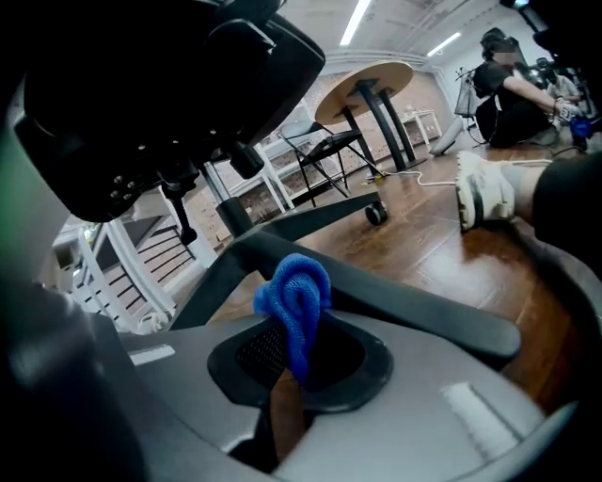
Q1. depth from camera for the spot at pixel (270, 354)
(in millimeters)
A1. 74 millimeters

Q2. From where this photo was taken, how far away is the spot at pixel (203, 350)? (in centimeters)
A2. 4.0 centimeters

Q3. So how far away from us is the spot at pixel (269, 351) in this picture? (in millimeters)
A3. 73 millimeters

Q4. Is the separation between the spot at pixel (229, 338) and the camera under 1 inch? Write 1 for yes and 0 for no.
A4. 0

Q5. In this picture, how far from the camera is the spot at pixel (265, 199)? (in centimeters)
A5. 263.9 centimeters

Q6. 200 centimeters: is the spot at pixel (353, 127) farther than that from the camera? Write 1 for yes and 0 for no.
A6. 0

